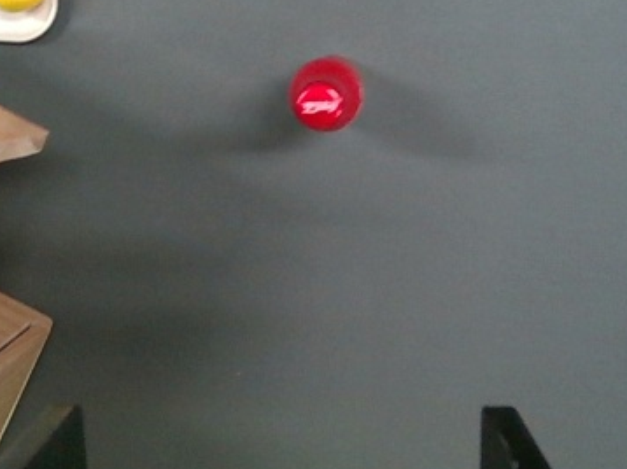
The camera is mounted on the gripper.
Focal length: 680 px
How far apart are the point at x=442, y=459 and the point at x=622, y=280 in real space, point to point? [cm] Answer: 24.6 centimeters
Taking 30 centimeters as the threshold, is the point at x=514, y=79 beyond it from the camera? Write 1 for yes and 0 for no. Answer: 1
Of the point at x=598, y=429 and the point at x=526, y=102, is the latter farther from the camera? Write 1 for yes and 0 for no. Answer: 0
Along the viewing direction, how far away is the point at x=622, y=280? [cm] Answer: 62.1 centimeters
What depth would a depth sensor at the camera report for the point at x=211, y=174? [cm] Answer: 60.7 centimeters
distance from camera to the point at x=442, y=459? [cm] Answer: 68.2 centimeters
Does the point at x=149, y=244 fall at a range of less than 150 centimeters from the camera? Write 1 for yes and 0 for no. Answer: 1
